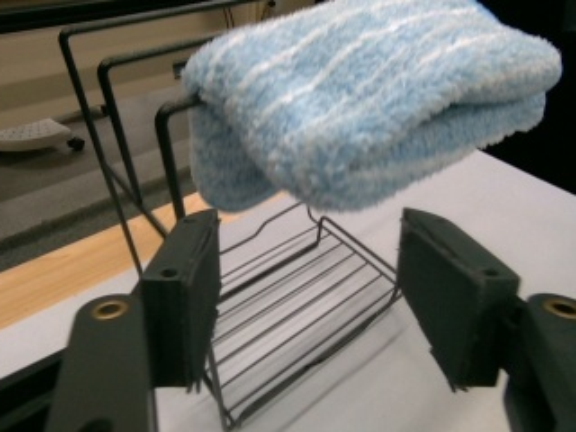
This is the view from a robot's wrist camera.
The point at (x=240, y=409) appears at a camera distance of 30.7 cm.
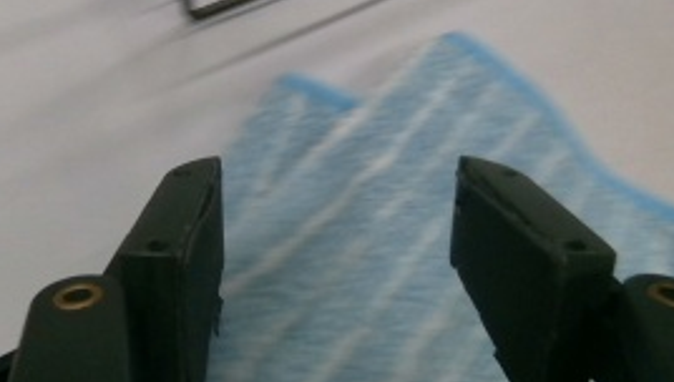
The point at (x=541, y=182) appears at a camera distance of 20.2 cm.
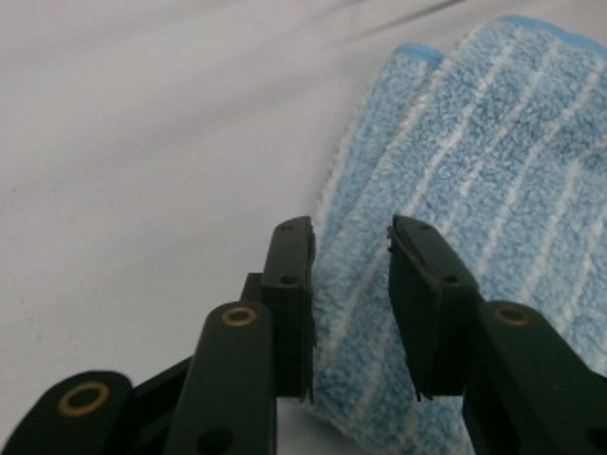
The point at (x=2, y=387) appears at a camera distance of 12.0 cm.
